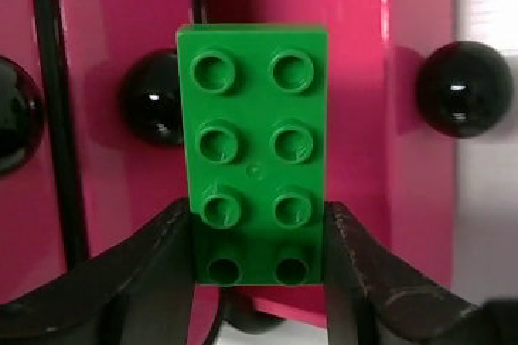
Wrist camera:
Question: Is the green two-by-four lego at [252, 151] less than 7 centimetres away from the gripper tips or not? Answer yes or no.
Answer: Yes.

